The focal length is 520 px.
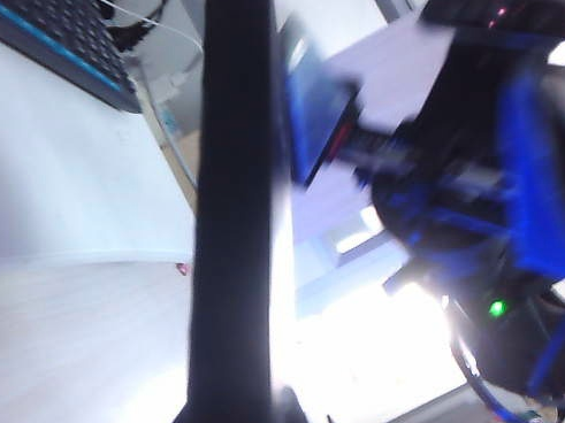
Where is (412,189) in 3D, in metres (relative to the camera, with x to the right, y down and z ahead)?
(0.057, -0.010, 0.227)

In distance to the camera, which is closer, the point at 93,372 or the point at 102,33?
the point at 93,372

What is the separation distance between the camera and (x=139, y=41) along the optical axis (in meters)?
0.722

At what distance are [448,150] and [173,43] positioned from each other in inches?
24.85

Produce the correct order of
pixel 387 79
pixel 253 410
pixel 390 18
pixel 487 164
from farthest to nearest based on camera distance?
1. pixel 390 18
2. pixel 387 79
3. pixel 487 164
4. pixel 253 410

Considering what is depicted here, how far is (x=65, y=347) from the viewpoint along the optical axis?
13.68 inches

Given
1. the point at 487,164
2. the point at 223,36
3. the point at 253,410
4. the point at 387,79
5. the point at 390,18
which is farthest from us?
the point at 390,18

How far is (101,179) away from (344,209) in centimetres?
35.3

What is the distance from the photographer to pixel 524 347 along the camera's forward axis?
29.1 cm

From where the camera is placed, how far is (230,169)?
90mm

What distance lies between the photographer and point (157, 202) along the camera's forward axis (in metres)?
0.465

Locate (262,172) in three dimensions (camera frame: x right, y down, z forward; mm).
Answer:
(-3, -7, 91)

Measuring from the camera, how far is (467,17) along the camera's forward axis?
23.7cm

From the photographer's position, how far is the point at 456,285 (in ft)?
0.901

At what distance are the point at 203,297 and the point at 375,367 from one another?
296.8 centimetres

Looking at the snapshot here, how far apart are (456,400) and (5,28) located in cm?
297.7

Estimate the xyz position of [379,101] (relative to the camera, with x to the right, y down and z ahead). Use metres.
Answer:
(0.122, -0.139, 0.652)

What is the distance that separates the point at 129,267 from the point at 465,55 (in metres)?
0.358

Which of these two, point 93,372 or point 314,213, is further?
point 314,213

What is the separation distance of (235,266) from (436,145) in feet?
0.538

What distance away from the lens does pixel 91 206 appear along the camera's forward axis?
346 millimetres

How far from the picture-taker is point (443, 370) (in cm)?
285.5

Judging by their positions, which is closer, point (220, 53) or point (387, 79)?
point (220, 53)
